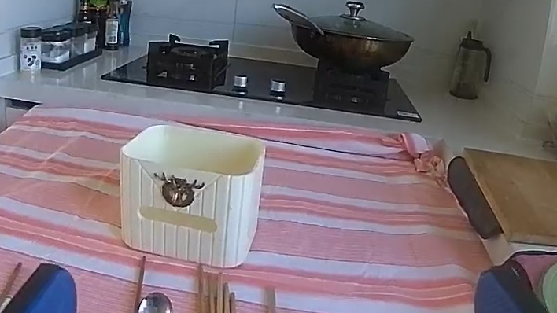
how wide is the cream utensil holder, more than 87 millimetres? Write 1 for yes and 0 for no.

1

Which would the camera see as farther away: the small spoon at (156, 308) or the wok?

the wok

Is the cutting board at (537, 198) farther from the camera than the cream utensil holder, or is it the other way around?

the cutting board

